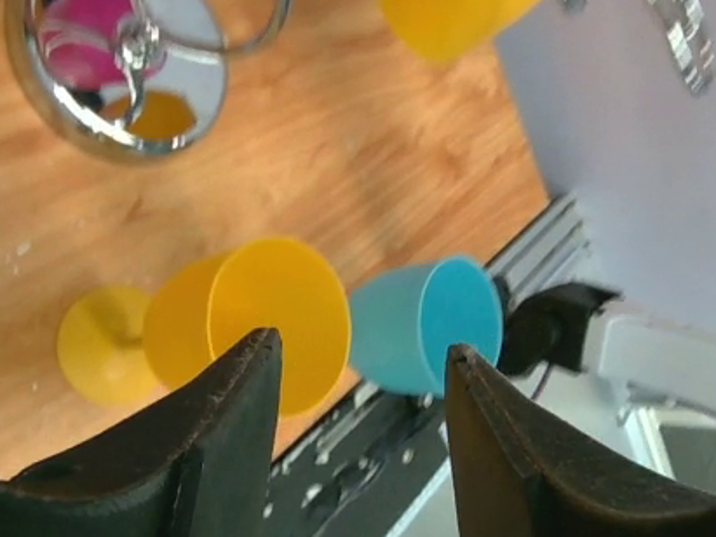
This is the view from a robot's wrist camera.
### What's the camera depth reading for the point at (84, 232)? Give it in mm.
The point at (84, 232) lies at roughly 417 mm from the camera.

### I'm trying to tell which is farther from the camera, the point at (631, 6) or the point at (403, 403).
Of the point at (631, 6) and the point at (403, 403), the one with the larger depth is the point at (631, 6).

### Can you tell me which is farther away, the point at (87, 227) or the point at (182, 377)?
Comparing the point at (182, 377) and the point at (87, 227), the more distant object is the point at (87, 227).

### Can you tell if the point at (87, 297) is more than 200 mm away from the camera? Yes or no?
yes

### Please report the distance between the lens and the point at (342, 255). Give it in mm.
Looking through the camera, the point at (342, 255) is about 573 mm away.

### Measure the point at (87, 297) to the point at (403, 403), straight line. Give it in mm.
The distance separating the point at (87, 297) and the point at (403, 403) is roughly 299 mm.

